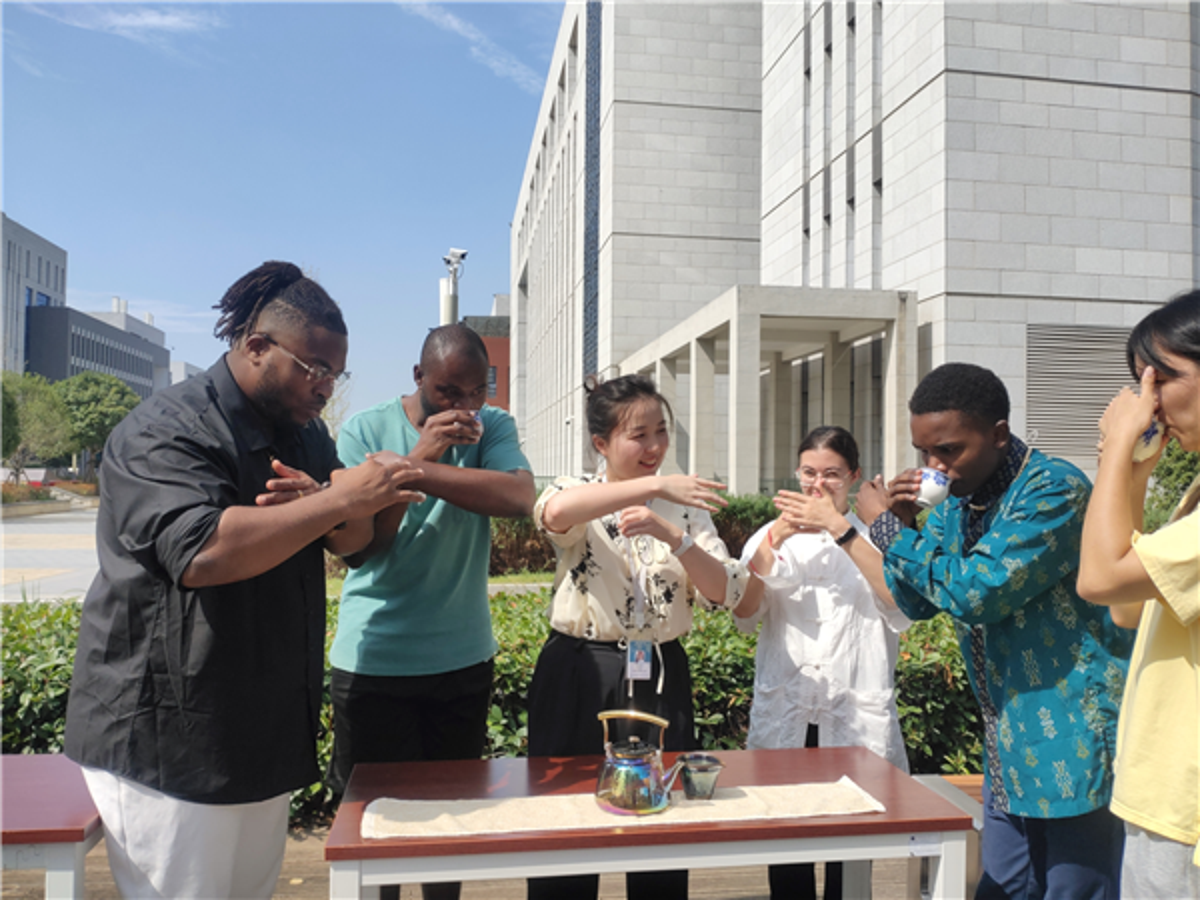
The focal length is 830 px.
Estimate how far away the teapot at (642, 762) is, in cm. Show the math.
Edge pixels: (639, 711), (639, 815)
Actual span ≈ 27.2 cm
Apparent span = 815 - 711 = 104 px
Depth = focal length * actual span / apparent span = 830 * 27.2 / 104 = 217.1 cm
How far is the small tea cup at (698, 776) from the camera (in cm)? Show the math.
Edge pixels: (700, 752), (700, 800)
Actual span ≈ 13.1 cm
Apparent span = 800 - 752 = 48 px
Depth = focal length * actual span / apparent span = 830 * 13.1 / 48 = 226.5 cm
